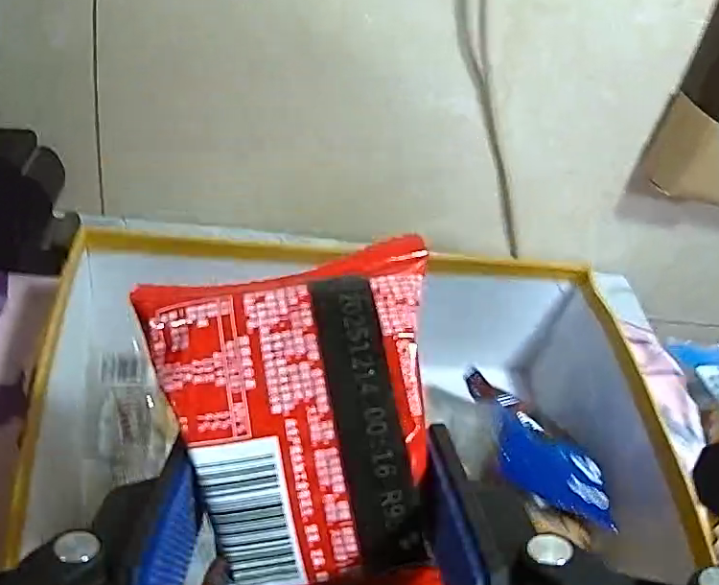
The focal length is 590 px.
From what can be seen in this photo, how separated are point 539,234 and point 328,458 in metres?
0.494

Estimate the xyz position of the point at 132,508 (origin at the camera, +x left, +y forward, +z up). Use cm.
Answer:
(3.6, 8.5, -3.5)

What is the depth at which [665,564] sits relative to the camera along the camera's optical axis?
0.890 feet

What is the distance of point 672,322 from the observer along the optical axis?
685 millimetres

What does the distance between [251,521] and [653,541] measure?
28.0 centimetres

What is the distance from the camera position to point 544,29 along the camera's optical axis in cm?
40.2

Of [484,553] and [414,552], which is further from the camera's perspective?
[414,552]

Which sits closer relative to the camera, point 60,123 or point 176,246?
point 176,246

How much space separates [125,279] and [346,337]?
0.832ft

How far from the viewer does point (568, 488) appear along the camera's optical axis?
0.309m

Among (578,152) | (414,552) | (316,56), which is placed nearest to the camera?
(414,552)

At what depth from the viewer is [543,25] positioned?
0.400m

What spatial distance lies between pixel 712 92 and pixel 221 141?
1.341 feet

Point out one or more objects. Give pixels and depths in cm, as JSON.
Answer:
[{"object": "yellow-rimmed white box", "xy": [637, 368], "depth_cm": 32.1}, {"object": "blue packet", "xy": [551, 455], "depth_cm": 31.4}, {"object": "red snack packet", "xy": [300, 433], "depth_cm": 10.6}]

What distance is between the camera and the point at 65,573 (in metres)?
0.066

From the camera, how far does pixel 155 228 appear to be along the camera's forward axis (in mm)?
492

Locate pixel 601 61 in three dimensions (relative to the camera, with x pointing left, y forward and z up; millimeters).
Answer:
(-199, 424, 184)

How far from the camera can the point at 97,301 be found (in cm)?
33.3
